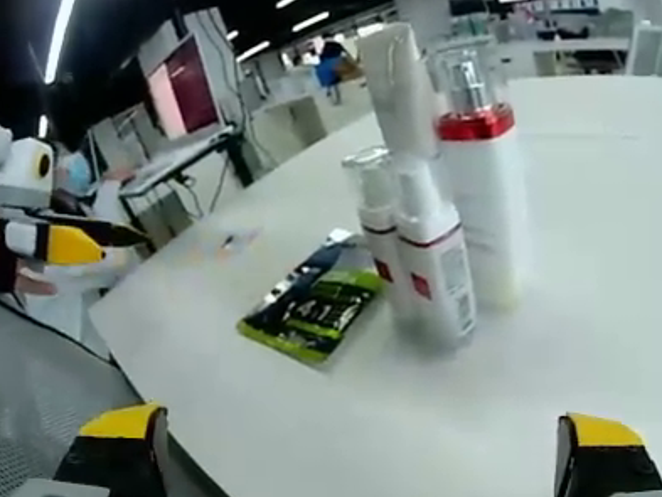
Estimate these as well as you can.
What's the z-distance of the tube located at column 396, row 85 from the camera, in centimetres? approx. 18.6 centimetres
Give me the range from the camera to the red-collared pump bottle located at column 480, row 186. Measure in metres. approx. 0.179 metres
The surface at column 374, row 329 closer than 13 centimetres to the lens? no
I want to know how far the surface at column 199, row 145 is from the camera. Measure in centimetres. approx. 72.8 centimetres
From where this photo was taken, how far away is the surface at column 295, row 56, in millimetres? approx. 5123 millimetres
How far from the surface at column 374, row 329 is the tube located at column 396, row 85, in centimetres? approx. 16.7 centimetres
